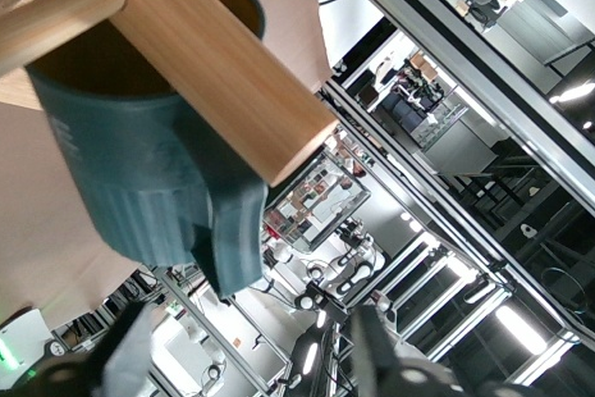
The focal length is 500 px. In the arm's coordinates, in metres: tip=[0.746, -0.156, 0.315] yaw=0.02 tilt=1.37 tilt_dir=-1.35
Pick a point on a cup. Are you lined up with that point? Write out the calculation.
Cup: pixel (127, 164)
Going straight down, the gripper lands at: (145, 228)
Offset right in the picture ≈ 0.013 m (as if seen from straight overhead; perspective puts the point's pixel left of the landing spot)
Offset up in the picture ≈ 0.024 m
Picture right, in the arm's axes = (cos(yaw), sin(yaw)) = (cos(0.02), sin(0.02)) = (1.000, 0.020)
Picture up, in the arm's axes = (-sin(yaw), cos(yaw)) = (-0.020, 1.000)
Move = offset right × picture right + offset up × picture up = 0.013 × (1.000, 0.020) + 0.024 × (-0.020, 1.000) = (0.013, 0.024) m
Target = tip + move = (0.746, -0.156) + (0.013, 0.024) = (0.759, -0.132) m
Distance to move = √(0.013² + 0.024²) = 0.027 m
Lined up (within 0.02 m)? 0.027 ≥ 0.02, so no
